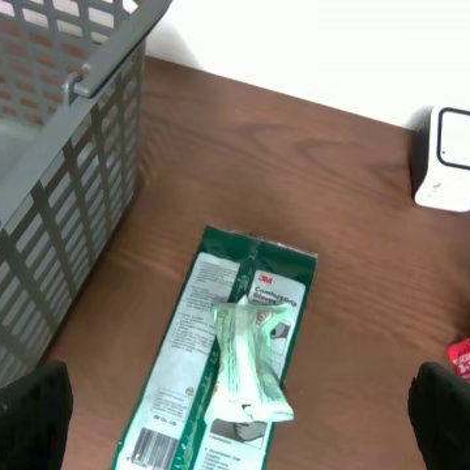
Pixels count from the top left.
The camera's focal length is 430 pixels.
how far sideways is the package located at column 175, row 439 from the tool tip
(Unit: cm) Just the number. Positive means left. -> +5.8
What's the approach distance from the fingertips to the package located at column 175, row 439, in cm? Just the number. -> 20.0
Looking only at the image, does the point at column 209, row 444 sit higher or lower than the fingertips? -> lower
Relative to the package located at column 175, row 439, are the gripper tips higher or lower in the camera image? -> higher
